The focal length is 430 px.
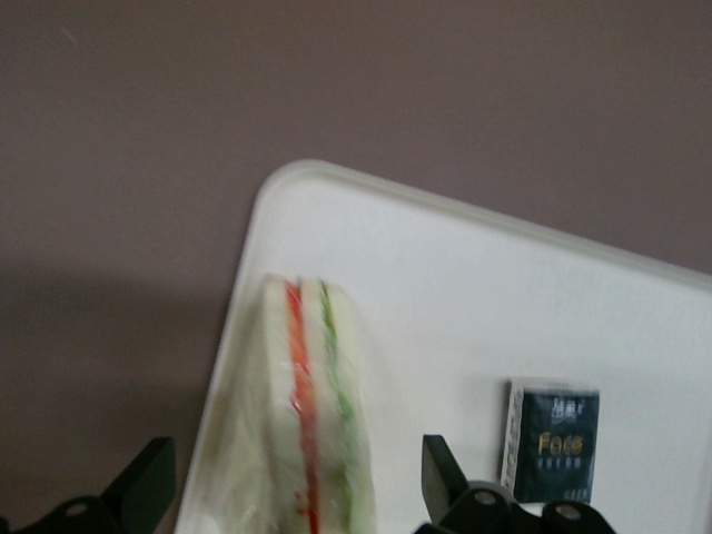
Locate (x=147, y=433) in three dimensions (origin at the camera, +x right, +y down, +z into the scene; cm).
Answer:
(-12.2, 9.3, 24.7)

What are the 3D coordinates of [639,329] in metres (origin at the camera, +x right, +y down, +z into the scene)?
(0.204, 0.042, 0.313)

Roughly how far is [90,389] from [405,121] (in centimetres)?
24.7

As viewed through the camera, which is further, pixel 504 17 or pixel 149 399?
pixel 504 17

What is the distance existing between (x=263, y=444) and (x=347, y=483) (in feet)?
0.147

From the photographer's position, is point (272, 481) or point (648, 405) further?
point (648, 405)

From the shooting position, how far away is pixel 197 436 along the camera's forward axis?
0.252m

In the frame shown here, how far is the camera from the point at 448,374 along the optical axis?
11.09 inches

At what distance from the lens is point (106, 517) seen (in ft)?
0.330

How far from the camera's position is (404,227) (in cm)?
27.7

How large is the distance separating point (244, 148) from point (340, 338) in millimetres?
127

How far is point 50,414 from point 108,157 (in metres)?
0.147

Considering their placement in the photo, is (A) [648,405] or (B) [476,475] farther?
(A) [648,405]

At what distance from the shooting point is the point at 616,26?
311 mm

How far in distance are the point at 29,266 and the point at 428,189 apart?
0.237m

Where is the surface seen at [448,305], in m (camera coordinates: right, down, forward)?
(0.059, 0.022, 0.282)

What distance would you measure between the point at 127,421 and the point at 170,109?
7.15 inches

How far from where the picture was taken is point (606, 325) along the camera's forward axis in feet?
1.007

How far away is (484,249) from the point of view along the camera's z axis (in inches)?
11.34

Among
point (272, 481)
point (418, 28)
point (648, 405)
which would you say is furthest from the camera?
point (648, 405)

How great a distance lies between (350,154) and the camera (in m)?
0.271

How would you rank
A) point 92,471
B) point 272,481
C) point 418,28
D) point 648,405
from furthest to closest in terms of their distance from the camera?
1. point 648,405
2. point 418,28
3. point 92,471
4. point 272,481

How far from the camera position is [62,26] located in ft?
0.788
